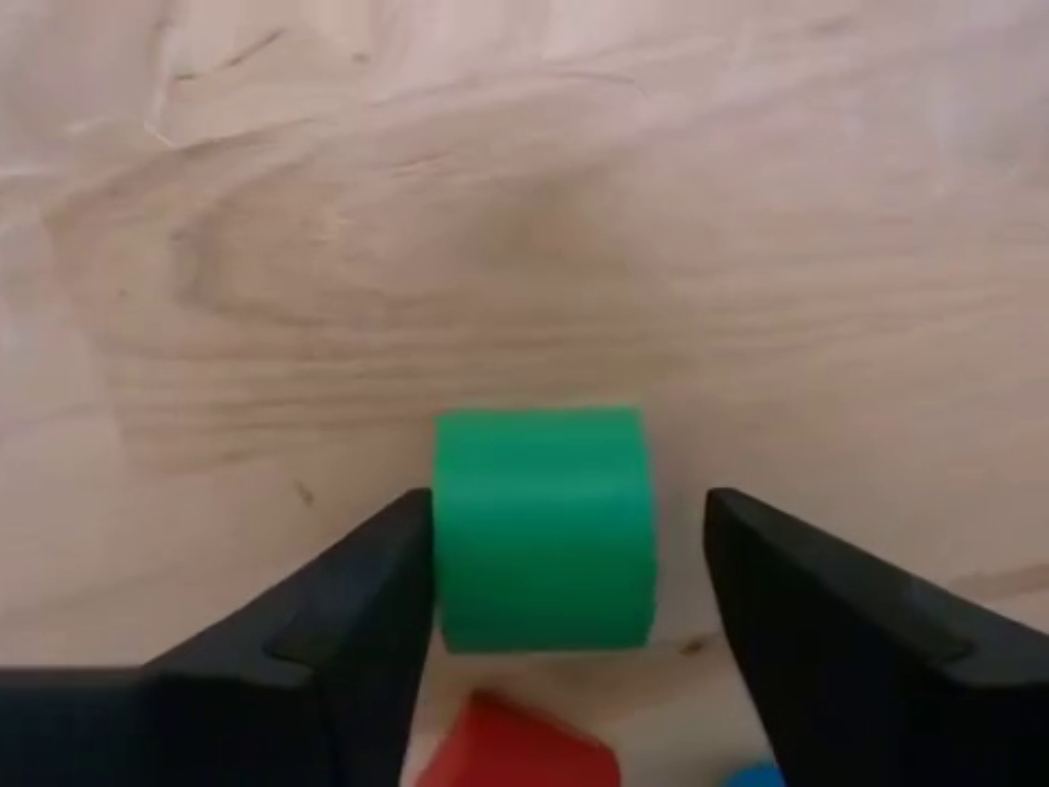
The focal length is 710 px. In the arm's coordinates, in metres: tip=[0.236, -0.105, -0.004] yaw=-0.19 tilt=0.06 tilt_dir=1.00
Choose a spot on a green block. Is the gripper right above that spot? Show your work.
Green block: pixel (446, 549)
Going straight down, the gripper lands at: (564, 524)
Error right in the picture ≈ -0.018 m
Error up in the picture ≈ 0.004 m
Picture right, in the arm's axes = (cos(yaw), sin(yaw)) = (cos(-0.19), sin(-0.19)) = (0.982, -0.189)
Picture up, in the arm's axes = (-sin(yaw), cos(yaw)) = (0.189, 0.982)
Move = error right × picture right + error up × picture up = -0.018 × (0.982, -0.189) + 0.004 × (0.189, 0.982) = (-0.017, 0.007) m
Goal = tip + move = (0.236, -0.105) + (-0.017, 0.007) = (0.219, -0.098) m
Length of the move = √((-0.017)² + 0.007²) = 0.018 m
Lined up (within 0.02 m)? 0.018 < 0.02, so yes
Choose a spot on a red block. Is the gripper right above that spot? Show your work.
Red block: pixel (516, 753)
Going straight down, the gripper lands at: (564, 524)
Error right in the picture ≈ -0.008 m
Error up in the picture ≈ -0.040 m
Picture right, in the arm's axes = (cos(yaw), sin(yaw)) = (cos(-0.19), sin(-0.19)) = (0.982, -0.189)
Picture up, in the arm's axes = (-sin(yaw), cos(yaw)) = (0.189, 0.982)
Move = error right × picture right + error up × picture up = -0.008 × (0.982, -0.189) + (-0.040) × (0.189, 0.982) = (-0.015, -0.038) m
Goal = tip + move = (0.236, -0.105) + (-0.015, -0.038) = (0.221, -0.143) m
Length of the move = √((-0.015)² + (-0.038)²) = 0.041 m
Lined up (within 0.02 m)? 0.041 ≥ 0.02, so no
